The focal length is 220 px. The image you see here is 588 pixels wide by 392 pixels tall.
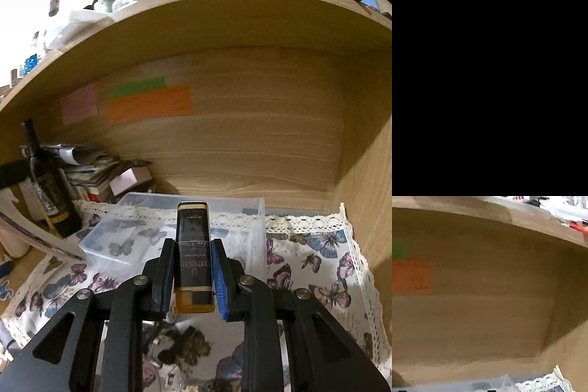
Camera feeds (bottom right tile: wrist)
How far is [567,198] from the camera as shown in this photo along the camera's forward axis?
1.173 feet

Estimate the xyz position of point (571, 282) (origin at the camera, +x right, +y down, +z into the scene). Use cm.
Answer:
(19.3, -3.5, 50.0)

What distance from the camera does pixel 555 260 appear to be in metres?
0.506

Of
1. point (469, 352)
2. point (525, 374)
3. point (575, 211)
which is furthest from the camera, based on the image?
point (525, 374)

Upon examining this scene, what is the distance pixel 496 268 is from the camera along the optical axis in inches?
17.34

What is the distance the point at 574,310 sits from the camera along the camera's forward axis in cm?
48.5

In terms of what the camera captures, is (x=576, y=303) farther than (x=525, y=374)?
No

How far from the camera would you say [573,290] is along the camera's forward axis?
49.4cm

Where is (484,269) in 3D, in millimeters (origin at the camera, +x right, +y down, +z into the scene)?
(-9, -48, 429)

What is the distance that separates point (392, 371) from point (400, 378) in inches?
0.92

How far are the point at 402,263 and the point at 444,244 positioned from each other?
79 millimetres

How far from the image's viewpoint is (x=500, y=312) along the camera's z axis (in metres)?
0.477

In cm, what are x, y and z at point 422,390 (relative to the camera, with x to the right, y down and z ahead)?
(-10.7, 15.4, 31.9)

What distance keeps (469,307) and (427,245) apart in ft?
0.486

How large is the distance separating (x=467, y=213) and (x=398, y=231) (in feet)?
0.706

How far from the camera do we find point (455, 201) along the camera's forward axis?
6.05 inches

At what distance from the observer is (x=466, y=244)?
1.296 ft

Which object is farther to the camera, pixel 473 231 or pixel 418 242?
pixel 473 231

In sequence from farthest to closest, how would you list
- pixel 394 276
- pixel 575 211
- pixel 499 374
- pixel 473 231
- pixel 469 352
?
pixel 499 374, pixel 469 352, pixel 473 231, pixel 394 276, pixel 575 211

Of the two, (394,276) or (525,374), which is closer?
(394,276)

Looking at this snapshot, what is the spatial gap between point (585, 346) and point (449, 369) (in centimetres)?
31.0

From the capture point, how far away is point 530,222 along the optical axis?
0.626 ft

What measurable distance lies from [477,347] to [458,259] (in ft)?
0.650
